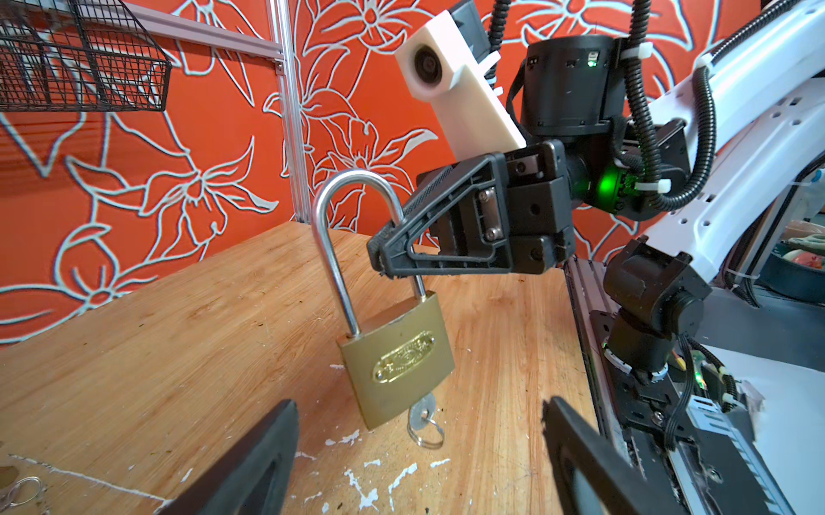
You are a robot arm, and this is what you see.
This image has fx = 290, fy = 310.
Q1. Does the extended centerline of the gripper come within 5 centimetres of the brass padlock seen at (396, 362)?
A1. Yes.

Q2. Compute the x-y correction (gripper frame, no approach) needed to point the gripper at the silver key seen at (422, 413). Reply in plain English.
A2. Aligning the claw with the silver key seen at (422, 413) in the gripper frame takes 0.6 centimetres to the right and 19.7 centimetres down.

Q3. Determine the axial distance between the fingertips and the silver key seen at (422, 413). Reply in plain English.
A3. Counting only the direction the gripper points, the silver key seen at (422, 413) is ahead of the jaw tips by 13.9 centimetres.

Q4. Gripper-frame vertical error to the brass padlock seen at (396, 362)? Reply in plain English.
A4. For the arm to point straight at the brass padlock seen at (396, 362), its up/down shift in gripper coordinates is 2.4 centimetres down.

